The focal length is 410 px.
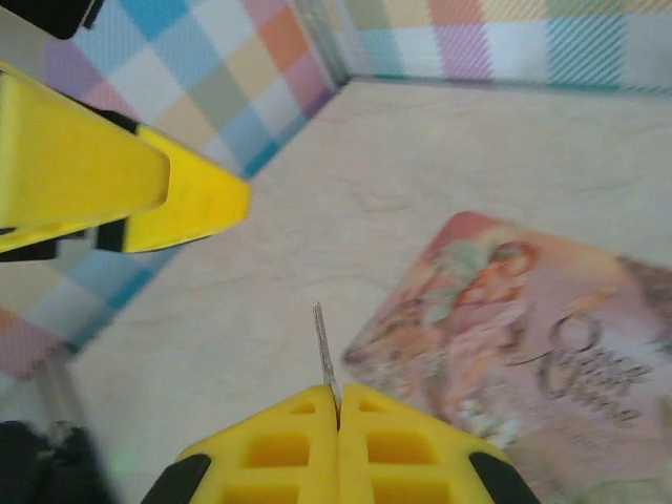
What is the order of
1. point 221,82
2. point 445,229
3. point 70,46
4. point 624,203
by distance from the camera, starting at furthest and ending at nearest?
1. point 221,82
2. point 70,46
3. point 624,203
4. point 445,229

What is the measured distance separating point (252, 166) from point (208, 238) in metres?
0.21

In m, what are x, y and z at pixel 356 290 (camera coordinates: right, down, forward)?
(0.030, 0.043, 0.481)

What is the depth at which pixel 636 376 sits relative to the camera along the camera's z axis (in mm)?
239

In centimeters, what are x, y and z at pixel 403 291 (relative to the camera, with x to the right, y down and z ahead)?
(6.1, 3.2, 34.5)

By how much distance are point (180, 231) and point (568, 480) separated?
0.24m

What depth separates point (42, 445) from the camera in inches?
16.30

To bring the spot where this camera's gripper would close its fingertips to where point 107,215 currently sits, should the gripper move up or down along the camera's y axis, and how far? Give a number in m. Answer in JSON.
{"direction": "up", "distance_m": 0.045}

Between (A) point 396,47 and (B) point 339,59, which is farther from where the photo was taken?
(B) point 339,59

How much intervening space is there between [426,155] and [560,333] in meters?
0.36

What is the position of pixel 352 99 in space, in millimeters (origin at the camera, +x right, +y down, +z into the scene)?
(39, -286, 763)

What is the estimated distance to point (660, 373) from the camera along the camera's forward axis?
235 mm

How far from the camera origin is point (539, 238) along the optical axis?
322 mm

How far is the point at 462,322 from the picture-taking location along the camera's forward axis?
30.7 centimetres

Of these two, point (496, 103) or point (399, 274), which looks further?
point (496, 103)

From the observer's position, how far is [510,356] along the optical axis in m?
0.28

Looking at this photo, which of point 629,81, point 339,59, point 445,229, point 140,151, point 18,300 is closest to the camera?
point 140,151

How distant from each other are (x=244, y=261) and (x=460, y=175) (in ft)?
1.05

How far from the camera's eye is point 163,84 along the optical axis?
2.169ft

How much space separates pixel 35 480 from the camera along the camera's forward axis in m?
0.40

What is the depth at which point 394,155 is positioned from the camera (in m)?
0.61

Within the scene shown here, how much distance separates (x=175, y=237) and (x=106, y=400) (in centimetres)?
47.9

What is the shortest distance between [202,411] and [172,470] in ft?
1.47

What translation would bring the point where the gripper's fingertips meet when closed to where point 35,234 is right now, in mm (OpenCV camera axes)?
(-76, -40, 11)

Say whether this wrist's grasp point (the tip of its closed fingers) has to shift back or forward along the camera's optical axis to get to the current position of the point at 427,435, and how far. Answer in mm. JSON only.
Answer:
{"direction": "back", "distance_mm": 23}

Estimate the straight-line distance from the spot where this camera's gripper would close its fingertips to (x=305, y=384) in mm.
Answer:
355

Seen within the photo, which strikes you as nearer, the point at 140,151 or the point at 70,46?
the point at 140,151
